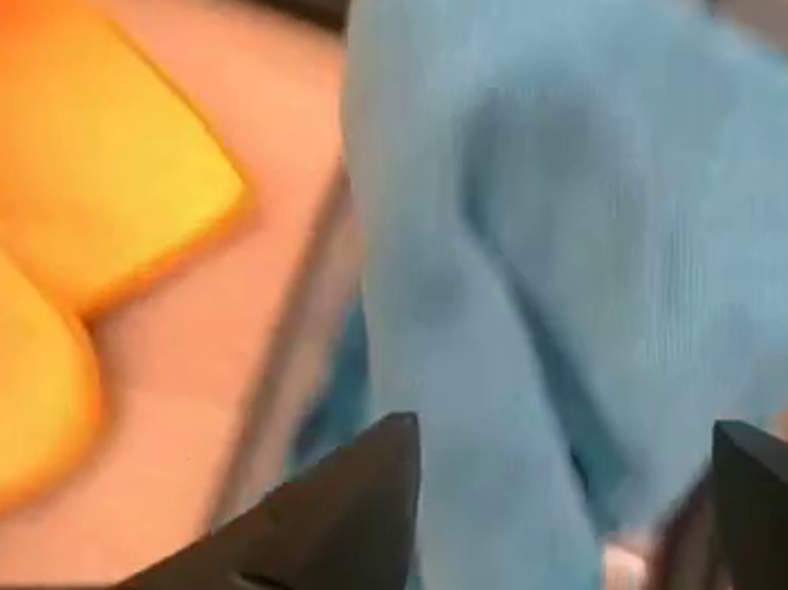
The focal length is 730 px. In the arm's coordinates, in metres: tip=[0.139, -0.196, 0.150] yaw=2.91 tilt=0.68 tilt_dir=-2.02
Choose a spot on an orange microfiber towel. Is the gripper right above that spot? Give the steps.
Orange microfiber towel: pixel (7, 173)
Going straight down, the gripper lands at: (507, 471)
Offset right in the picture ~ -0.152 m
Offset up in the picture ~ 0.100 m
Picture right, in the arm's axes = (cos(yaw), sin(yaw)) = (cos(2.91), sin(2.91)) = (-0.973, 0.230)
Picture up, in the arm's axes = (-sin(yaw), cos(yaw)) = (-0.230, -0.973)
Move = offset right * picture right + offset up * picture up = -0.152 * (-0.973, 0.230) + 0.100 * (-0.230, -0.973) = (0.125, -0.132) m
New position = tip + move = (0.139, -0.196) + (0.125, -0.132) = (0.264, -0.328) m
Distance to move = sqrt(0.125**2 + (-0.132)**2) = 0.182 m
Lined up (within 0.02 m)? 0.182 >= 0.02, so no
